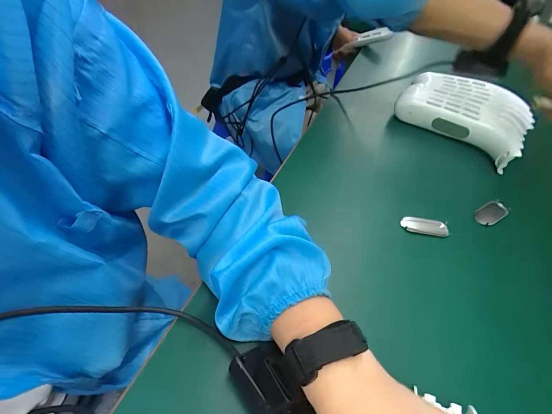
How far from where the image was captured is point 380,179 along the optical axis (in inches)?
20.29

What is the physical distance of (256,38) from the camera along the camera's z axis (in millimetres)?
737

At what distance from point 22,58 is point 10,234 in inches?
3.80

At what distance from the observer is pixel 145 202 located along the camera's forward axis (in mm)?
259

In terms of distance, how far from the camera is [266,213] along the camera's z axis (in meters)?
0.259

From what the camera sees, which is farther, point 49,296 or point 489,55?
point 489,55

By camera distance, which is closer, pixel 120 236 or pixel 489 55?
pixel 120 236

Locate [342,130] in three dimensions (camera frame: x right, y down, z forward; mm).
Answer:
(111, -129, 484)

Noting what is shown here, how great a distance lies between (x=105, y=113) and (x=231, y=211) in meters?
0.123

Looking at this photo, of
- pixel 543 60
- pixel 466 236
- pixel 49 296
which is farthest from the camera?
pixel 466 236

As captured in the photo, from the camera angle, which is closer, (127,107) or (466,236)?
(127,107)

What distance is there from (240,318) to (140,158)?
0.148 metres

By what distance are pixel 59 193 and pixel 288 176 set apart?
39.4 centimetres

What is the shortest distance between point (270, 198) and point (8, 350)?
233 mm

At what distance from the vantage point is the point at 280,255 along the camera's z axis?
0.774 feet

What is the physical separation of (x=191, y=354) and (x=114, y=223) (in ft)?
0.436

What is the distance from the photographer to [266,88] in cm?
83.1

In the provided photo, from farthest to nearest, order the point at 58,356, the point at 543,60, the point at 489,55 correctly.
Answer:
1. the point at 489,55
2. the point at 543,60
3. the point at 58,356

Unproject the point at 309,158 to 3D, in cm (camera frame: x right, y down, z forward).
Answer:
(5.9, -8.7, 51.6)

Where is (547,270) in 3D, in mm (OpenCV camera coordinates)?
(439, 103, 467)

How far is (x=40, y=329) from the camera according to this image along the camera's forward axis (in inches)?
8.76

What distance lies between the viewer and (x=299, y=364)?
19.6 cm

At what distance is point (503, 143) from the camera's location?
18.67 inches
